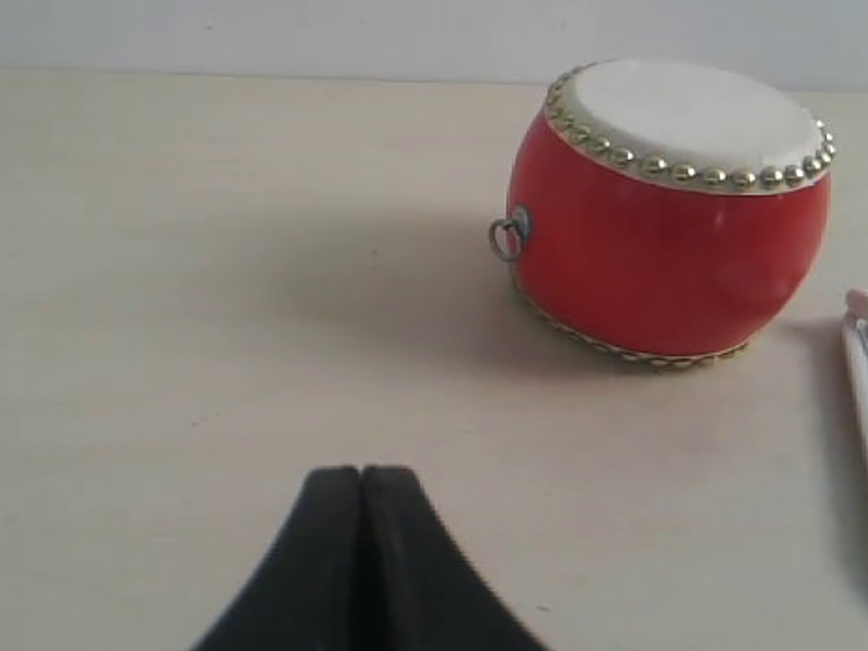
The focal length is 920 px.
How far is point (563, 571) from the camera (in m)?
0.33
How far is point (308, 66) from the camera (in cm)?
66.3
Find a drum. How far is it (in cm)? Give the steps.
Position in the image: (660, 231)
Edge pixels: (517, 154), (810, 264)
Apparent span = √((810 - 517)² + (264 - 154)²) = 313 px
Real span ≈ 13.3 cm
Distance = focal length × real span / apparent span = 920 × 13.3 / 313 = 39.1 cm
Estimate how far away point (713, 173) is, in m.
0.36
